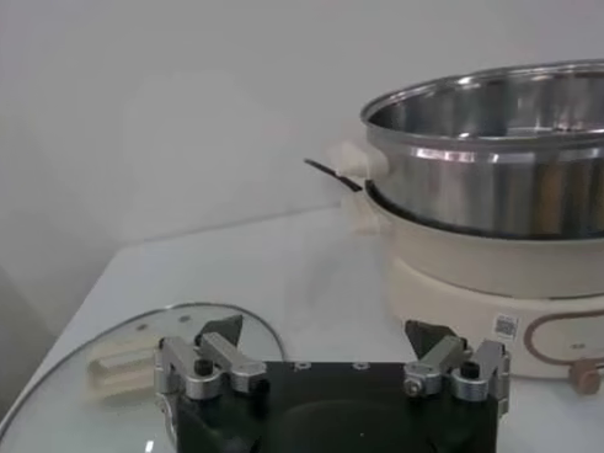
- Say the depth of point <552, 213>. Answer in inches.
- 10.0 inches
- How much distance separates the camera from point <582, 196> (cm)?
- 24.5 centimeters
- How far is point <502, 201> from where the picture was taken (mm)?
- 262 millimeters
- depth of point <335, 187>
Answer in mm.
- 706 millimeters
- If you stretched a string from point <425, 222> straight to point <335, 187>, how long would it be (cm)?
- 40.6 centimeters
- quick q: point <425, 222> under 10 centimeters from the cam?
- no
